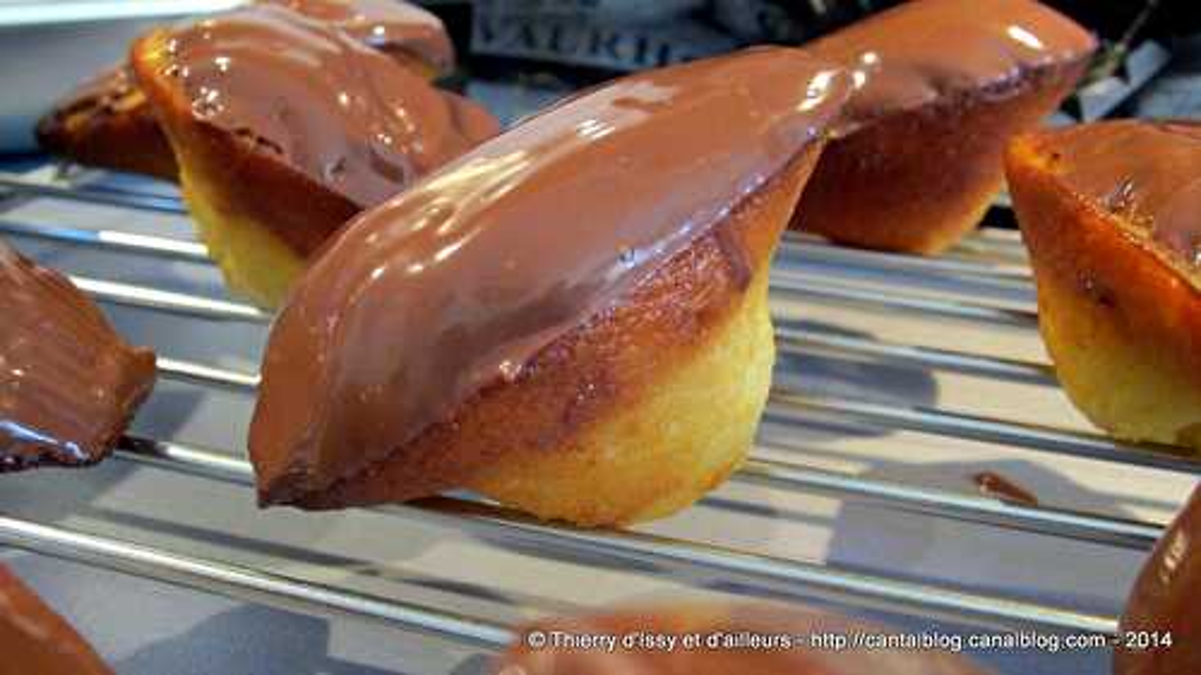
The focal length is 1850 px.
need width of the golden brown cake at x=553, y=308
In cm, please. 3.7
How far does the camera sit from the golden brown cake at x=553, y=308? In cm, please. 16.4
